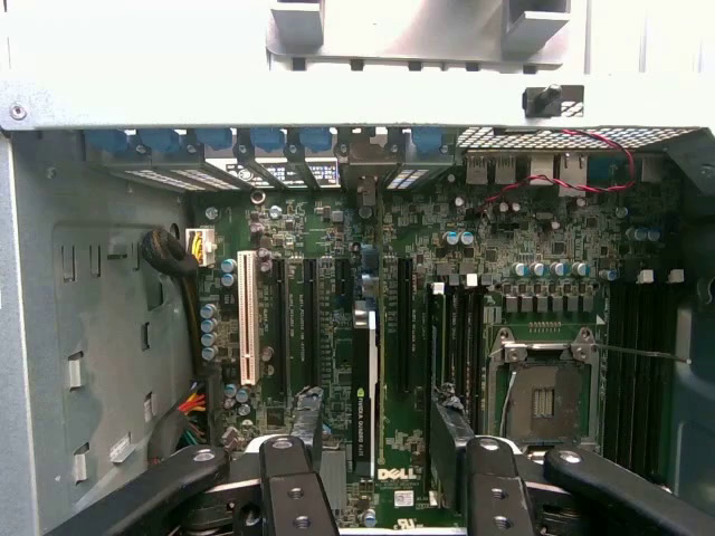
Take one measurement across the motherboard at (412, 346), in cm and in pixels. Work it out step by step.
Physical size: about 27.2 cm
Edges: (206, 359), (611, 335)
Size in pixels = sqrt((611 - 206)^2 + (359 - 335)^2) = 406 px
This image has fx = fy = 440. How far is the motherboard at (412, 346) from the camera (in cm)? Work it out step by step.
Distance from the camera = focal length * physical size / size in pixels = 440 * 27.2 / 406 = 29.5 cm
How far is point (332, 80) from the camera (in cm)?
13.5
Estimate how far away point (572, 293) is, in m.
0.293
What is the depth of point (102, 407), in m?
0.191
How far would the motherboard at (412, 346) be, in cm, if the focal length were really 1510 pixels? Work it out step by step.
Distance from the camera = focal length * physical size / size in pixels = 1510 * 27.2 / 406 = 101.2 cm
